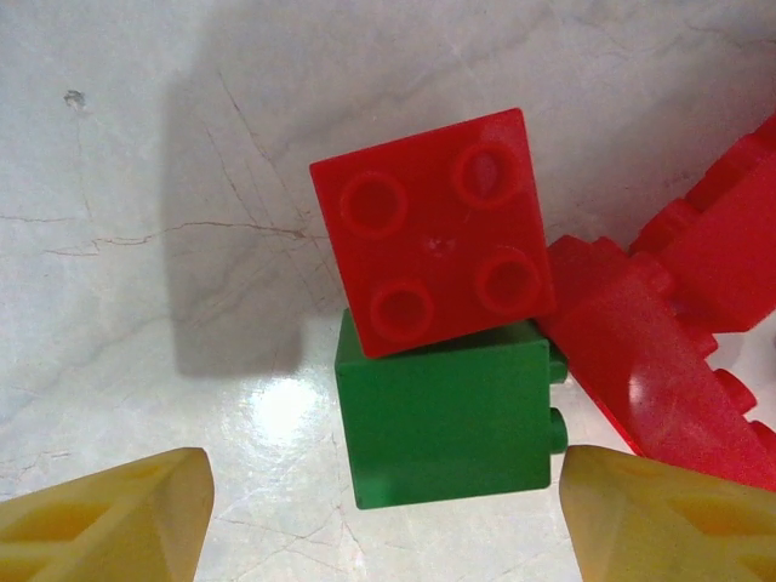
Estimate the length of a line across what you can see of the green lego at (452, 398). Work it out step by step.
Physical size ≈ 3.7 cm
Opposite edges: (342, 411), (548, 387)
Apparent size = sqrt((548 - 342)^2 + (411 - 387)^2) = 207 px
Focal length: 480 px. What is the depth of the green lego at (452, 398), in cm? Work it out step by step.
Depth = focal length * physical size / apparent size = 480 * 3.7 / 207 = 8.6 cm
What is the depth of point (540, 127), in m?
0.103
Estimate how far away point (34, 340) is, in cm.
11.4
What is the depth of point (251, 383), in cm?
11.9
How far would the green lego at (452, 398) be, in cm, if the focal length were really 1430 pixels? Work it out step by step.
Depth = focal length * physical size / apparent size = 1430 * 3.7 / 207 = 25.6 cm
